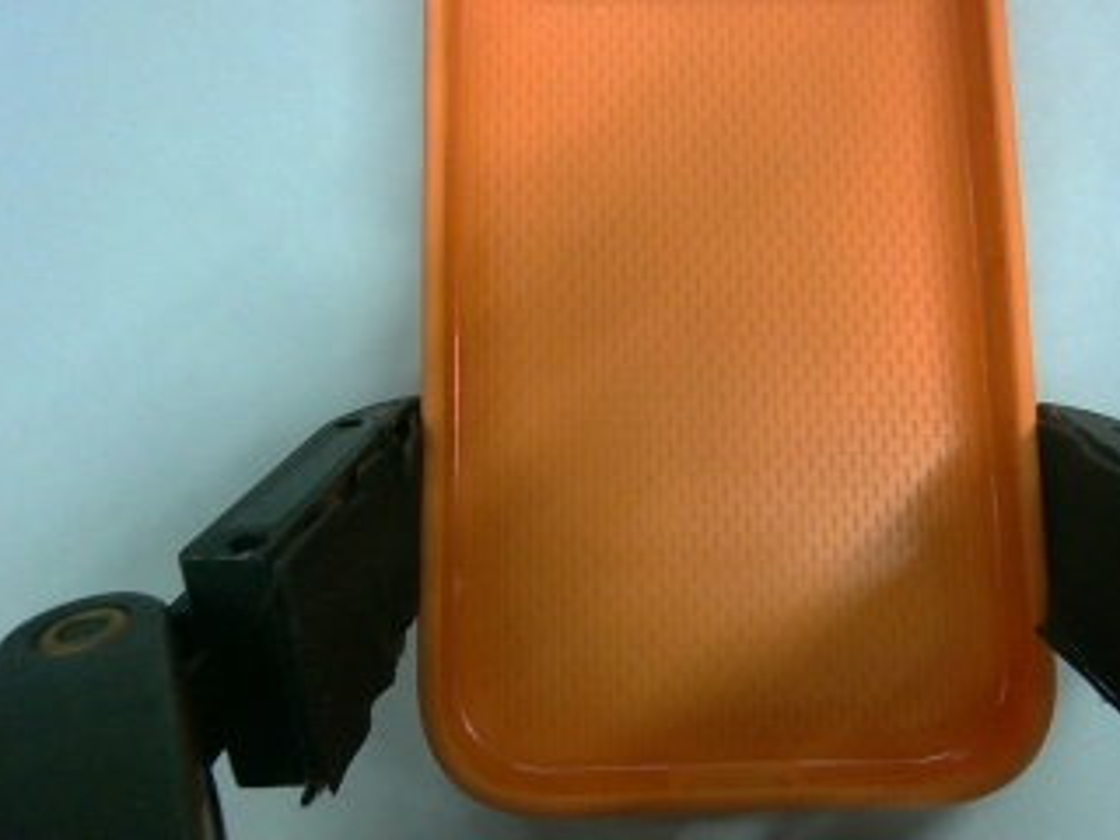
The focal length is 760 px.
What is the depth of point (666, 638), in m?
0.085
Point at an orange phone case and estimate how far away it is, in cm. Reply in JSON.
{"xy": [733, 572], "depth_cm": 8.6}
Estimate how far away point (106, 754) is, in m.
0.049
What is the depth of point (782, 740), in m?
0.082
